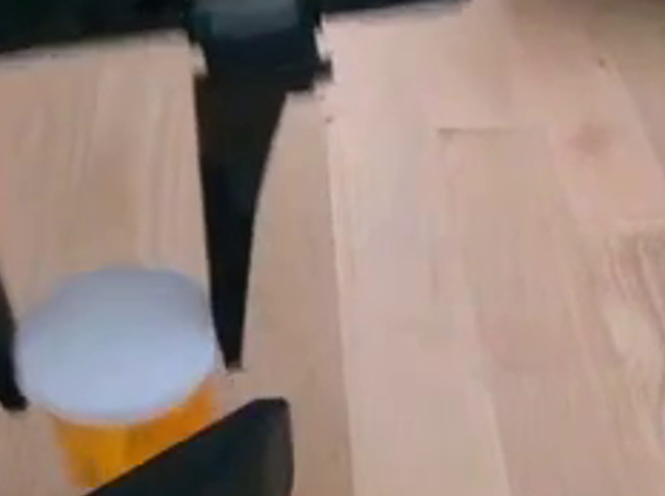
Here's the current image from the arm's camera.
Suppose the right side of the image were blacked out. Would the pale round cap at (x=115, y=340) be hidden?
No
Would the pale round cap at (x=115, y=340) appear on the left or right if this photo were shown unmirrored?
Left
